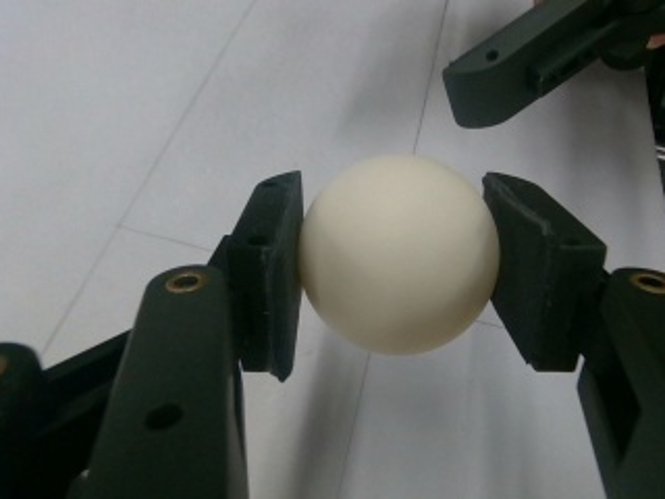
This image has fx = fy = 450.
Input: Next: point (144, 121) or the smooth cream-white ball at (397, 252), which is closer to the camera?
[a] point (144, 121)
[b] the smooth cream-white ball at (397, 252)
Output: [b] the smooth cream-white ball at (397, 252)
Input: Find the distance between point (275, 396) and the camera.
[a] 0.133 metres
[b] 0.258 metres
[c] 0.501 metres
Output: [a] 0.133 metres
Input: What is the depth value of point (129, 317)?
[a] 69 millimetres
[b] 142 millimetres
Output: [b] 142 millimetres
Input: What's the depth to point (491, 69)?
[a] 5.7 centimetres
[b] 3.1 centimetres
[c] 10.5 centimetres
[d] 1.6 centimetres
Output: [c] 10.5 centimetres
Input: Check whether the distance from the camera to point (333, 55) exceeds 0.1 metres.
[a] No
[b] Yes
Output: [b] Yes
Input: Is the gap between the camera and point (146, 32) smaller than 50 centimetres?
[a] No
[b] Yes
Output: [b] Yes
